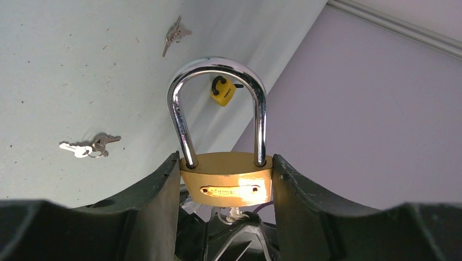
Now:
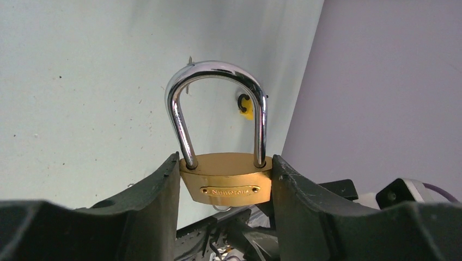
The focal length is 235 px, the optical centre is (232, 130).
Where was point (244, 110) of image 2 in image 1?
[216, 93]
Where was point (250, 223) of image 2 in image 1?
[184, 205]
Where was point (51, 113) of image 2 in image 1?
out of view
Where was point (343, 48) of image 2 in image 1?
[323, 64]
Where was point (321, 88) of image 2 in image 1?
[291, 94]
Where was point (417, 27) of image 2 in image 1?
[388, 69]
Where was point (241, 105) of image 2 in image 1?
[215, 87]
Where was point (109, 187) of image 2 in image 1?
[33, 139]
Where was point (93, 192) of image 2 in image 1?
[7, 140]
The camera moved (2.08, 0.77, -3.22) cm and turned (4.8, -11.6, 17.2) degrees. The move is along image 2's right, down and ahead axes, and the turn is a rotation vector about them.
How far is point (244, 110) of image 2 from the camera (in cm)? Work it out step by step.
Same point in image 1: (216, 93)
Lens distortion: small
Without the rotation = (216, 93) rotated by (-4.8, 11.6, -17.2) degrees = (256, 112)
Shift in x = 256 - 244 = 12 px
Pixels from centre = 256 - 232 = 24 px
Depth = (focal length * move right - pixels from centre * move ahead) / shift = (235 * 2.08 - 24 * (-3.22)) / 12 = (488.8 - (-77.28)) / 12 = 566.08 / 12 = 47.2 cm
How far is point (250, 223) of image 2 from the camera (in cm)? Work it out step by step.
Same point in image 1: (184, 205)
Lens distortion: small
Without the rotation = (184, 205) rotated by (-4.8, 11.6, -17.2) degrees = (258, 230)
Shift in x = 258 - 250 = 8 px, too small to triangulate
Estimated depth ~ 68.2 cm
